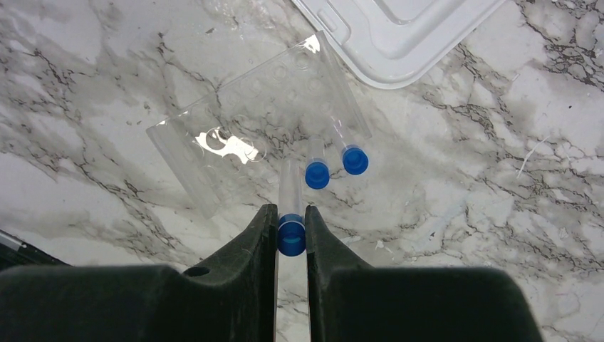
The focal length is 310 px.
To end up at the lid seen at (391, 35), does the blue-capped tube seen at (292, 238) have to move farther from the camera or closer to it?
Farther.
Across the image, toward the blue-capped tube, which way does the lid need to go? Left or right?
Left.
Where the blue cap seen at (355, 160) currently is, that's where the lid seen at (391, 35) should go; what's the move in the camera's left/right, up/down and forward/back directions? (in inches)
1.3 inches left / 3.4 inches down / 2.0 inches back.
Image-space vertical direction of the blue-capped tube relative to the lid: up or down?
Down.
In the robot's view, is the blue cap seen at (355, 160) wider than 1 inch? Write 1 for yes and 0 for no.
0
